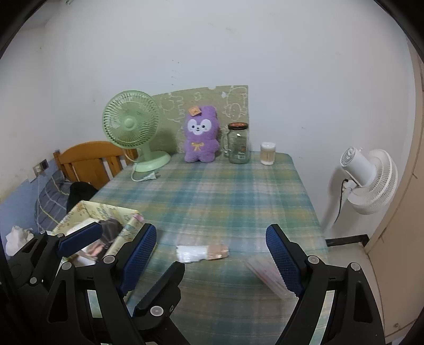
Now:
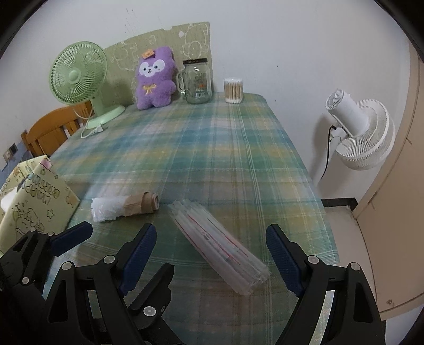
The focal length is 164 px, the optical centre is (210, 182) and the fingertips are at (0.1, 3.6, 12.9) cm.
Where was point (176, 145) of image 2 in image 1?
[231, 206]
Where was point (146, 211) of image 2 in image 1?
[222, 257]
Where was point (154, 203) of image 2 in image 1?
[227, 252]
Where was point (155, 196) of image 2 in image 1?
[228, 248]
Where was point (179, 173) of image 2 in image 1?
[239, 230]
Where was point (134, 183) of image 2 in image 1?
[205, 236]
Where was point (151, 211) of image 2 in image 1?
[224, 257]
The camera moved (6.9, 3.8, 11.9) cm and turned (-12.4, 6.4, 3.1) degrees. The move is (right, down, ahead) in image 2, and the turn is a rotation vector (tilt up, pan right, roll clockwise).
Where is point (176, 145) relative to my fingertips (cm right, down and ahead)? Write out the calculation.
Match in image 1: (231, 206)
Lens distortion: small
Corrected for the turn = (231, 206) rotated by (12.4, -6.4, -3.1) degrees = (213, 170)
Disparity in x = 213 - 176 = 37 px
Pixels from centre = 213 - 210 = 3 px
Depth = (focal length · move right - pixels from centre · move ahead) / disparity = (164 · 6.9 - 3 · 11.9) / 37 = (1131.6 - 35.7) / 37 = 1095.9 / 37 = 29.6 cm
Right of the camera ≈ -6.3 cm
Down from the camera ≈ -7.0 cm
From the fingertips = (right, down, depth) - fingertips = (-6.3, -7.0, 29.6) - (0.1, 3.6, 12.9) = (-6.4, -10.6, 16.7) cm
Would the fingertips close on that exact spot? no
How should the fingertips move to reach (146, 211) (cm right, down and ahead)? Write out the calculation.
Match in image 1: (222, 257)
Lens distortion: too large to triangulate
Depth by eye ≈ 17.5 cm
Right of the camera ≈ -7.3 cm
Down from the camera ≈ 3.3 cm
From the fingertips = (right, down, depth) - fingertips = (-7.3, 3.3, 17.5) - (0.1, 3.6, 12.9) = (-7.4, -0.3, 4.6) cm
Would the fingertips close on that exact spot? no
